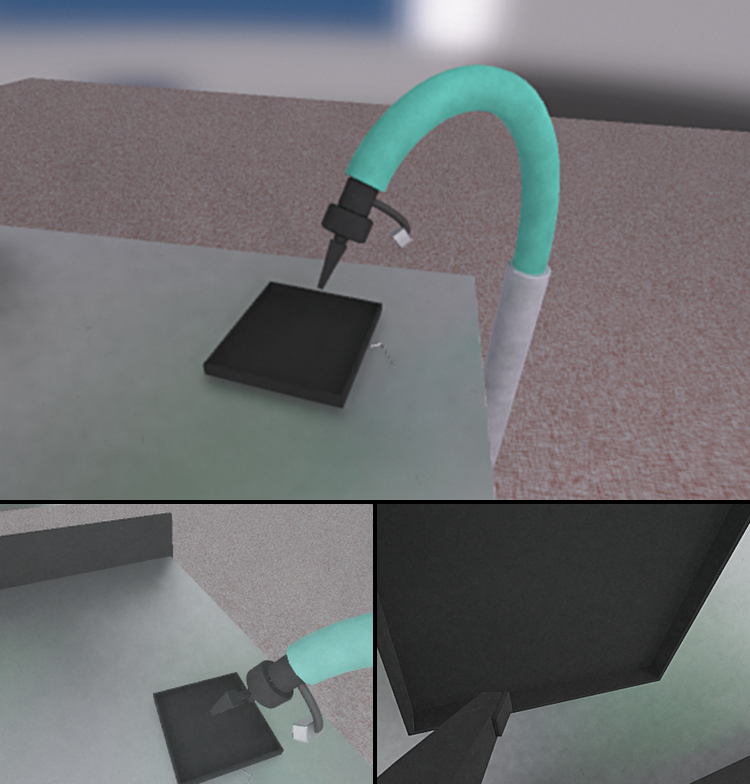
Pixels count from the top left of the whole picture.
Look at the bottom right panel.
**Question:** Could you estimate how far the point at (x=706, y=694) is from the camera in centimeters? Roughly is fine. Number only.
**Answer:** 47

**Question:** Depth of the tray at (x=534, y=566) from the viewer in centimeters? Roughly is fine. Number only.
**Answer:** 20

**Question:** please estimate depth for the point at (x=486, y=614)
(in centimeters) Roughly is fine. Number only.
**Answer:** 22

